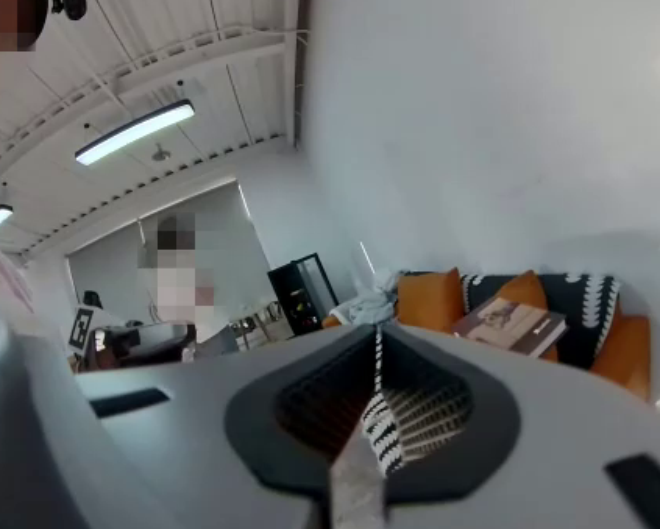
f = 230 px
Tell me the distance from the viewpoint to the spot at (208, 244). Give it in cm. Return JSON.
Answer: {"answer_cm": 335}
distance from camera to the book @ (507, 326)? Give it in cm. Return JSON.
Answer: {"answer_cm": 43}
Find the distance between the book @ (507, 326) and the spot at (443, 31). Give it in cm. Return JSON.
Answer: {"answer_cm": 84}
